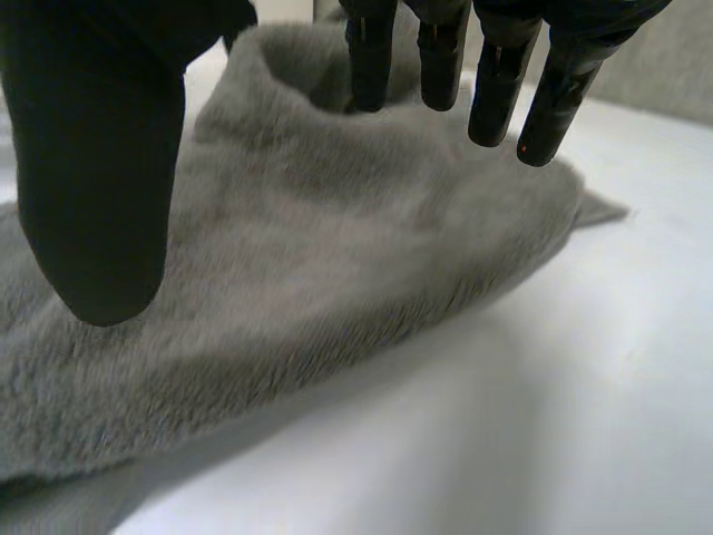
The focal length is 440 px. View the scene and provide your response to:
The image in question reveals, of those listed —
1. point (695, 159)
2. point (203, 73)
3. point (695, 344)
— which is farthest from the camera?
point (203, 73)

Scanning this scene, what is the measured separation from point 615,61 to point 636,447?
22.71 inches

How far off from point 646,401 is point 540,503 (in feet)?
0.286

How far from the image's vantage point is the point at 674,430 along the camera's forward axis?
217 mm

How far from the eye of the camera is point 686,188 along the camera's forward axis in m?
0.417

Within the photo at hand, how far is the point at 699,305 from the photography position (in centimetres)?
28.5

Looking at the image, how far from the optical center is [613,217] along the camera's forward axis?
0.364 m

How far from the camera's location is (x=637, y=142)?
1.664 ft

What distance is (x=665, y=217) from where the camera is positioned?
14.57 inches

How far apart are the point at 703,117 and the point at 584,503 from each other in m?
0.581

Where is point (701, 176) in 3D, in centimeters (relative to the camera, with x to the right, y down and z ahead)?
(35.4, -8.8, 44.0)

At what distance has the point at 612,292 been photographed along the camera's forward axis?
0.949 feet

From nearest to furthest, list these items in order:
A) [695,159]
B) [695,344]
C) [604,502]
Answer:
[604,502]
[695,344]
[695,159]

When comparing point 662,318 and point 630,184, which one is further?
point 630,184

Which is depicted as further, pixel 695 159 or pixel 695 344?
pixel 695 159

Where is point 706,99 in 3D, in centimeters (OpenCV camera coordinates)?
(44.5, -20.6, 54.6)

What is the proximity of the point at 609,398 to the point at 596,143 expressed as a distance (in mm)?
368

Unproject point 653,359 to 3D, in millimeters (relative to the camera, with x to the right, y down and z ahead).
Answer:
(171, 55, 248)

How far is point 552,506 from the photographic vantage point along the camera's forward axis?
7.46 inches

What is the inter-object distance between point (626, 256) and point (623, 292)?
4.6cm

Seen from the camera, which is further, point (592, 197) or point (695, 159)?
point (695, 159)

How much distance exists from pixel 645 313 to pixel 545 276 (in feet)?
0.208

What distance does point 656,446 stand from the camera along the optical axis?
0.690 ft
